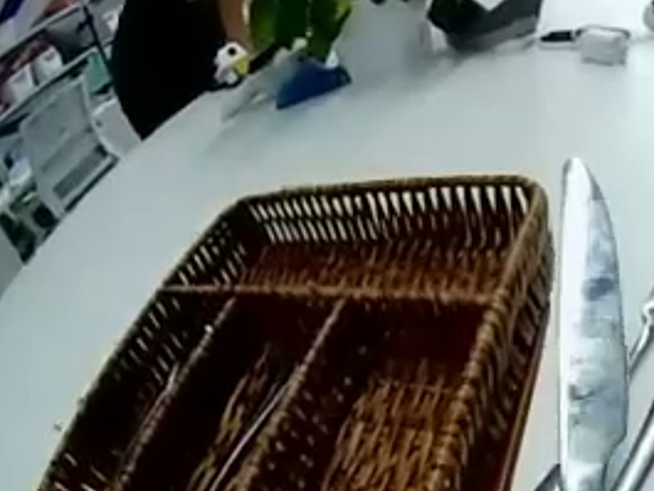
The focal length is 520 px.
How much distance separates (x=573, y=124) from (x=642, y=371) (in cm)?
28.4

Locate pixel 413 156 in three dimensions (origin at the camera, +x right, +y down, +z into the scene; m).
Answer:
(0.074, -0.080, 0.469)

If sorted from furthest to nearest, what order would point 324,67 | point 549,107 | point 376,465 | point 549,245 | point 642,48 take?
1. point 324,67
2. point 642,48
3. point 549,107
4. point 549,245
5. point 376,465

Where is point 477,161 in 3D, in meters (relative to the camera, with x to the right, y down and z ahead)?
(0.120, -0.071, 0.418)

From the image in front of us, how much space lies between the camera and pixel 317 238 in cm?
39.5

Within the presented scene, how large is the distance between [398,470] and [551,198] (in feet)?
0.724

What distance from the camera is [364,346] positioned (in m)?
0.270

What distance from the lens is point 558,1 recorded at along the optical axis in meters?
0.868

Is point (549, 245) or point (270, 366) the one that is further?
point (270, 366)

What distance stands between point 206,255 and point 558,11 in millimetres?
737

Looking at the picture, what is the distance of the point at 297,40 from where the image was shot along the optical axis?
659 mm

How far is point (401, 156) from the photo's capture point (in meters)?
0.480

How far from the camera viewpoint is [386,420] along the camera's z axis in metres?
0.243

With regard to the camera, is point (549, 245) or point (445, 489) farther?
point (549, 245)

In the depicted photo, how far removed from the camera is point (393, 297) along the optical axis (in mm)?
245

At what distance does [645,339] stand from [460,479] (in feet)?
0.410

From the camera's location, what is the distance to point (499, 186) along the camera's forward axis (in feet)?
0.940
